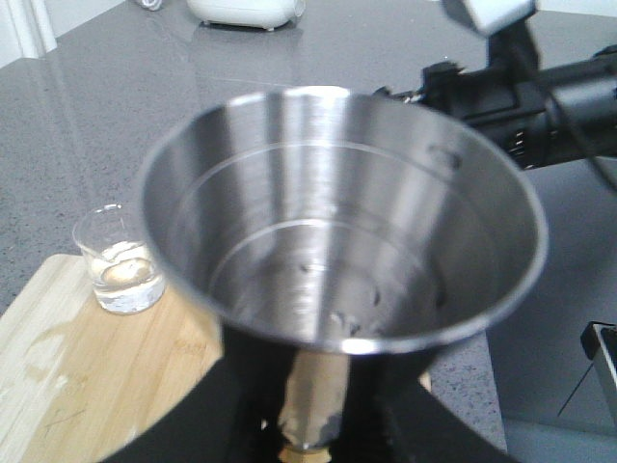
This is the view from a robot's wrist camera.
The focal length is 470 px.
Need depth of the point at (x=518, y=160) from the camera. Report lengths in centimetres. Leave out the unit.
28
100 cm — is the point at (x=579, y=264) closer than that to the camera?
Yes
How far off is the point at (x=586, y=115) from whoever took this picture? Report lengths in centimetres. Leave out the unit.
27
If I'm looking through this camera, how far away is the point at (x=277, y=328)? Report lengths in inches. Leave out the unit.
5
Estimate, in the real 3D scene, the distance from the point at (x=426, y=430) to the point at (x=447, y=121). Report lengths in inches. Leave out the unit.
2
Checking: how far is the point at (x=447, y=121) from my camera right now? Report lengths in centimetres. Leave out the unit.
9
